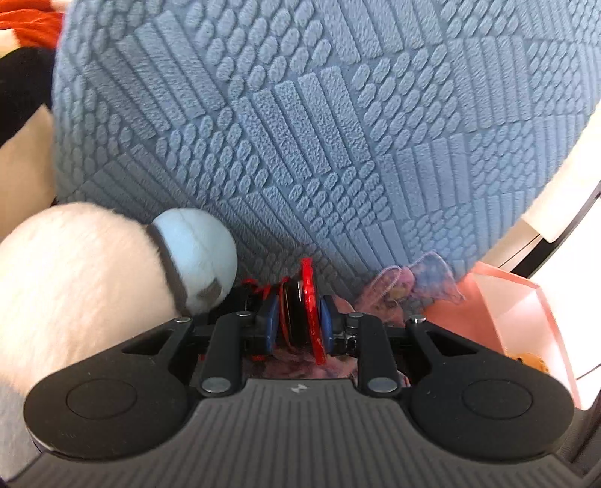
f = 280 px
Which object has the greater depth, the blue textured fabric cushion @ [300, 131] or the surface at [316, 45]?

the blue textured fabric cushion @ [300, 131]

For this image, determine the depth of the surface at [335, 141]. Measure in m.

about 0.15 m

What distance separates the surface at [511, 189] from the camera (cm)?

about 17 cm

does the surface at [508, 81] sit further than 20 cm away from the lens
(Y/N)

N

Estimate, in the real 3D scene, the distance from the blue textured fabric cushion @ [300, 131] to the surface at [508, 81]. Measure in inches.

about 5 in

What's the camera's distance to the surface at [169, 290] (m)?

about 0.12 m

